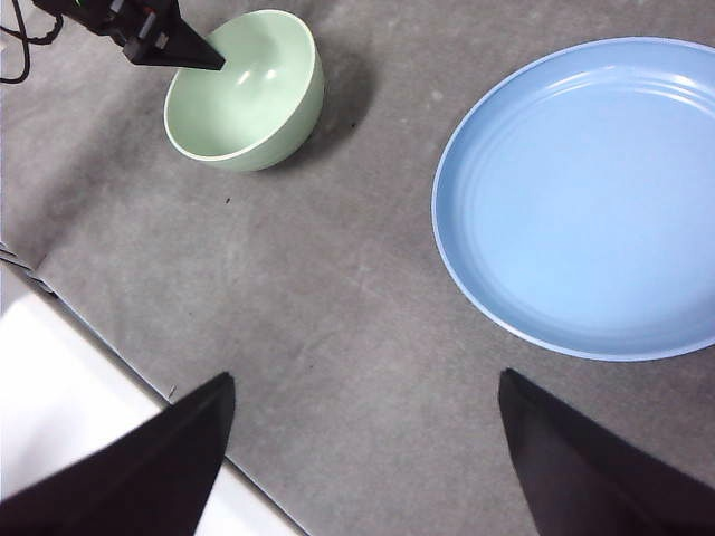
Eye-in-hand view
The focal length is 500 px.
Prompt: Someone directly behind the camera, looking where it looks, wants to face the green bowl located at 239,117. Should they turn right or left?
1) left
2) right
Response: 1) left

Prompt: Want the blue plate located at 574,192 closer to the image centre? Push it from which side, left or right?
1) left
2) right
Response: 2) right

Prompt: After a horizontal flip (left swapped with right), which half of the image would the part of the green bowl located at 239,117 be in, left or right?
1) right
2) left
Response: 1) right

